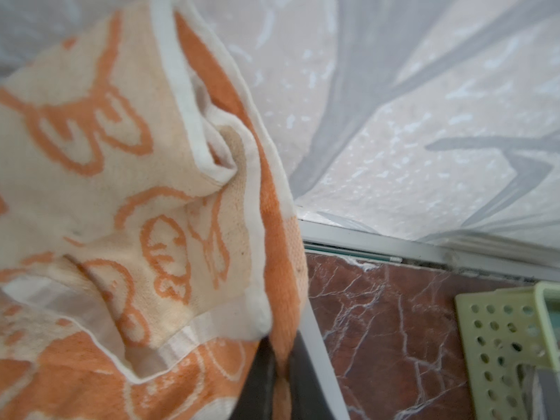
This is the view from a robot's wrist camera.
The orange-and-cream bunny towel at (x=92, y=182) closer than 2 inches to the lens? -> no
I'd like to know which is nearer the camera: the point at (x=133, y=390) or the point at (x=461, y=295). -> the point at (x=133, y=390)
How much is the distance from the point at (x=24, y=24) to the orange-and-cream bunny towel at (x=92, y=182)? -> roughly 2.5 inches
From this vantage point, how far off is the point at (x=483, y=231)? -> roughly 10.8 inches
How far is it from the point at (x=133, y=390) over to the point at (x=167, y=362)? -> roughly 0.9 inches
How far into the scene is the point at (x=345, y=129), counting from the camera? -> roughly 5.6 inches
Which is nearer to the camera, would you say: the point at (x=24, y=24) or the point at (x=167, y=362)? -> the point at (x=24, y=24)
I'd like the distance from the camera to the point at (x=28, y=372). -> roughly 5.3 inches
